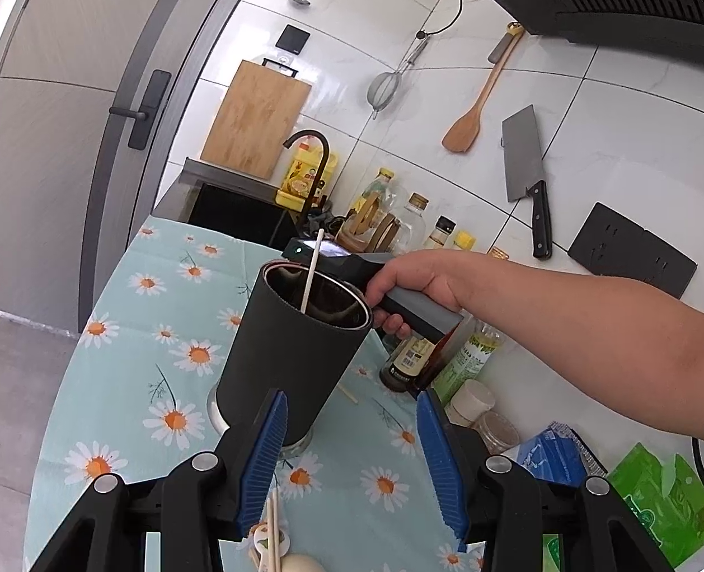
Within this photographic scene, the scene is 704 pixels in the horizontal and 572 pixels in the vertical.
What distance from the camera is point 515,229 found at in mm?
506

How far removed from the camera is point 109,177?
954 millimetres

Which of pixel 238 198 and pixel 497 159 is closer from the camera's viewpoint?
pixel 497 159

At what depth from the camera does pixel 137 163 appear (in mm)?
973

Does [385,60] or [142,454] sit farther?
[385,60]

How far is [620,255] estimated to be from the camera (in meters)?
0.333

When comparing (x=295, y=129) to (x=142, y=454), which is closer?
(x=142, y=454)

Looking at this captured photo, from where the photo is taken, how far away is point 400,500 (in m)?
0.323

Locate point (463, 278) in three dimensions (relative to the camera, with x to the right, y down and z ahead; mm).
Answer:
(111, -8, 332)

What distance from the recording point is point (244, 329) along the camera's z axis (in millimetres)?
281

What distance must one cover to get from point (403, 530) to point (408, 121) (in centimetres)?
94.1

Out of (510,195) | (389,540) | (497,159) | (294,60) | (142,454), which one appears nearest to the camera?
(142,454)

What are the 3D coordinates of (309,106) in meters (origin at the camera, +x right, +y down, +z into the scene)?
(-0.142, -0.611, 1.055)

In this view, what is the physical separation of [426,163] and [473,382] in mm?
530

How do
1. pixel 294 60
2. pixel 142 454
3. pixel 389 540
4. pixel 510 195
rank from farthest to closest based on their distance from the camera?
pixel 294 60
pixel 510 195
pixel 389 540
pixel 142 454

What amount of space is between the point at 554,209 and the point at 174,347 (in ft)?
1.813

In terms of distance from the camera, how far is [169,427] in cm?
27.6

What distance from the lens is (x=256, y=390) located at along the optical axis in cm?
27.7

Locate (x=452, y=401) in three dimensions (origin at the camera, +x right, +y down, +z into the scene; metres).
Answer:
(0.137, 0.155, 0.438)

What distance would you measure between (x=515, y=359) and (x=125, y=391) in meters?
0.490

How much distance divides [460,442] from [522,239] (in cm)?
47.9

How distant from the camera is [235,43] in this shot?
865 millimetres

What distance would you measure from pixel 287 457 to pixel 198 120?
1068mm
